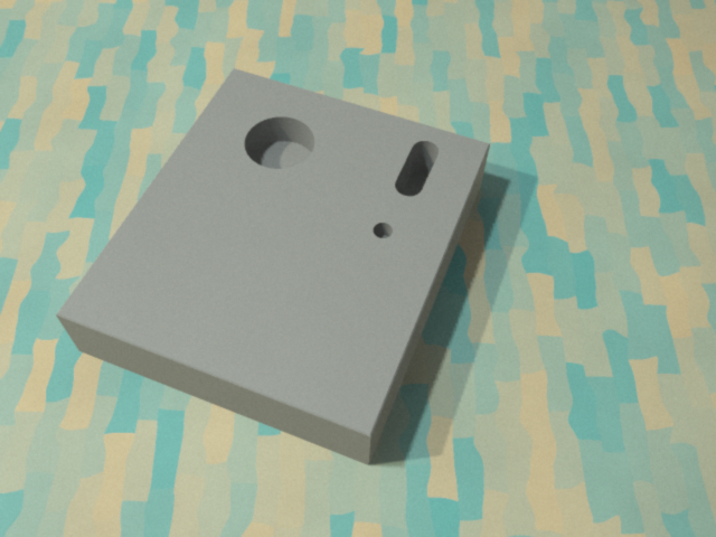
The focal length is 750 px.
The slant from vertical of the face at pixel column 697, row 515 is 90 degrees.
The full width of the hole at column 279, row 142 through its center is 2.7 centimeters.
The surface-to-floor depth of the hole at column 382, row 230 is 0.8 centimeters.
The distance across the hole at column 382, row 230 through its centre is 0.7 centimeters.
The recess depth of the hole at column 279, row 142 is 1.4 centimeters.
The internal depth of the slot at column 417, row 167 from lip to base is 1.9 centimeters.
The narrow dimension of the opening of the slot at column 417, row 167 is 1.1 centimeters.
